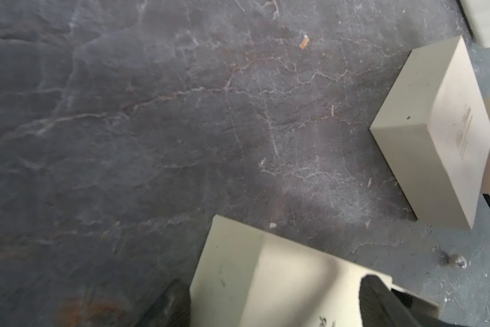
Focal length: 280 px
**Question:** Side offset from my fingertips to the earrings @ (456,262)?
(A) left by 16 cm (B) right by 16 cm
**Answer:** B

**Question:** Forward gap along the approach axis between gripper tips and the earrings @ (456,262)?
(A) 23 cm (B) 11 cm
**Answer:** B

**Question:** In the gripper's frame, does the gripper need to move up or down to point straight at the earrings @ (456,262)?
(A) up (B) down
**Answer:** B

